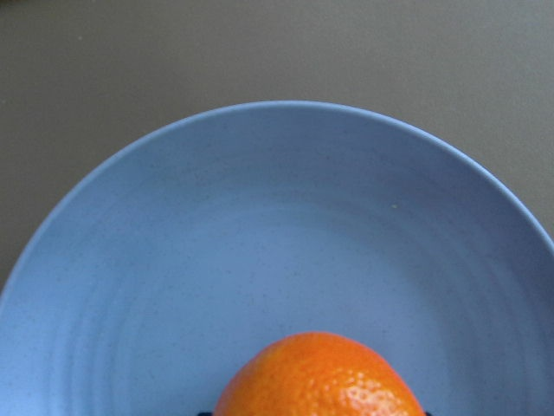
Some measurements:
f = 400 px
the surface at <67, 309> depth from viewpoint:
16.1 cm
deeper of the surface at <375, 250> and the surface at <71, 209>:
the surface at <375, 250>
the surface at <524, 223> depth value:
14.4 cm
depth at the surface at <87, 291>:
16.4 cm
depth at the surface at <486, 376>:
15.9 cm
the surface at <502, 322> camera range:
15.5 cm
